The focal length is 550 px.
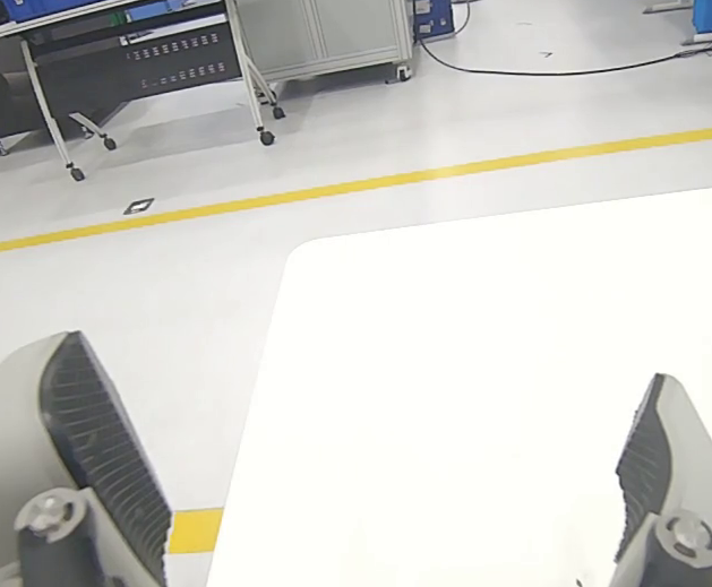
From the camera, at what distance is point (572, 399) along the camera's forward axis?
0.34 meters

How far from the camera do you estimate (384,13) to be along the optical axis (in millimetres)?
3247

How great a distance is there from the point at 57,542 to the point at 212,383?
153.5 centimetres

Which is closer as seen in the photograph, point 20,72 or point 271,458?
point 271,458

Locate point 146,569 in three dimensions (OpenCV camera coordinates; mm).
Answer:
(-36, 48, 90)

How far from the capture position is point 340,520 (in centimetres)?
31.6

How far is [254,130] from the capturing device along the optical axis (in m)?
3.14

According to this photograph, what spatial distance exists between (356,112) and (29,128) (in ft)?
6.74

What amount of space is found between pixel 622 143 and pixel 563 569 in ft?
7.60

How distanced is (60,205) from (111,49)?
2.677ft

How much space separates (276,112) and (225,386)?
2.22 metres

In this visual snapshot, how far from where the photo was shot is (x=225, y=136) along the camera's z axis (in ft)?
10.32

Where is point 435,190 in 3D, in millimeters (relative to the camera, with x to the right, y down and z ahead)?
(317, -406, 2194)

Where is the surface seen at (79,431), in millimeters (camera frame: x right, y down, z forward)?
(-47, 23, 92)

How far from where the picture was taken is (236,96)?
3.66 m

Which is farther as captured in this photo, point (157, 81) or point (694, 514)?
point (157, 81)

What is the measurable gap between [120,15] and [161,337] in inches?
73.99

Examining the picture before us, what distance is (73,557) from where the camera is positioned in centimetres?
7.2

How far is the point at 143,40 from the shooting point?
111.81 inches

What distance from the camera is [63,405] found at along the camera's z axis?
0.305ft

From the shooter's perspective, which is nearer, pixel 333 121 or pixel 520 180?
pixel 520 180

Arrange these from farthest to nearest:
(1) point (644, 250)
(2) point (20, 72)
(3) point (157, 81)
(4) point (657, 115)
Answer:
1. (2) point (20, 72)
2. (3) point (157, 81)
3. (4) point (657, 115)
4. (1) point (644, 250)

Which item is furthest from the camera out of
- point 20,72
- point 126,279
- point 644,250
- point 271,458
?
point 20,72
